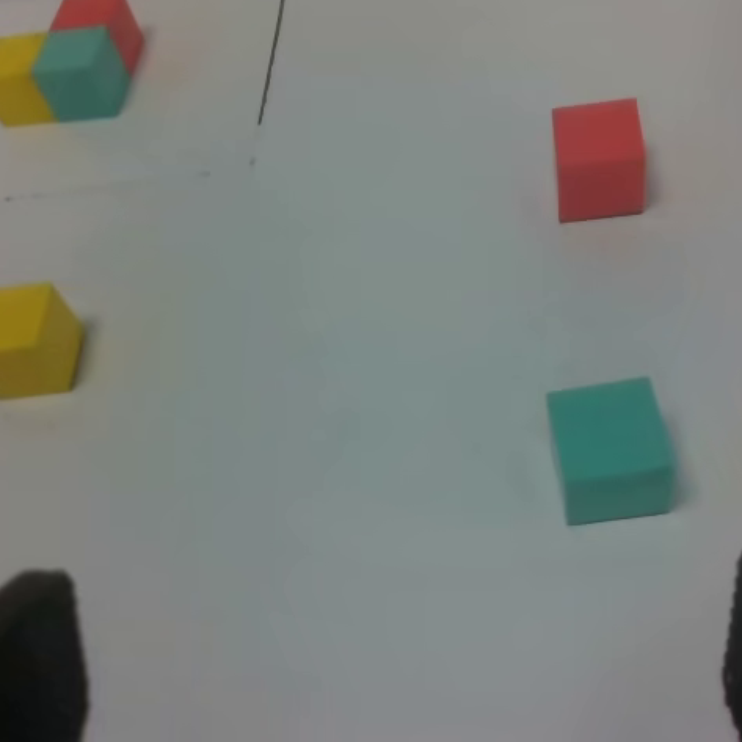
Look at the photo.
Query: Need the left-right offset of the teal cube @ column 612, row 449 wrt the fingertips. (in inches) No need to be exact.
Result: right 4
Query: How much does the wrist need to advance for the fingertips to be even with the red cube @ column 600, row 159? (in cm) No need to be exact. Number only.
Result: 35
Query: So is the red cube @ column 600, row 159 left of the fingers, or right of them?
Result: right
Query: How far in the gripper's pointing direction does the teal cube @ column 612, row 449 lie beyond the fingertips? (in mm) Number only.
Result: 222
